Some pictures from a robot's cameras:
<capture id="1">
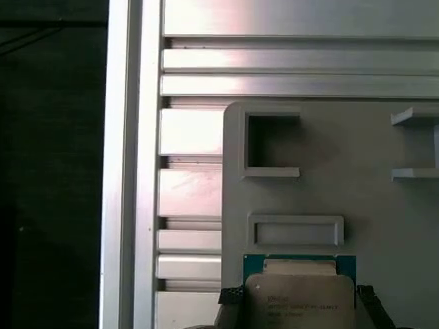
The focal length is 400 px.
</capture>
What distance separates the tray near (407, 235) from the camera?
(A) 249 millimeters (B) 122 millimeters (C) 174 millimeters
A
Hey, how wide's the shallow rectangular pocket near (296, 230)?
18 millimeters
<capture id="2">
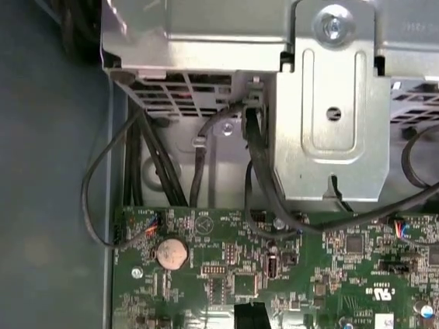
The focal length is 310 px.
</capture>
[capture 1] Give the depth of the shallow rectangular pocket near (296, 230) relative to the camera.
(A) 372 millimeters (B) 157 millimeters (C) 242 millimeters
C
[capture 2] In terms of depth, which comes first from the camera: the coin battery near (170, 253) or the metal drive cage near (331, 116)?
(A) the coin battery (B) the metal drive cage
B
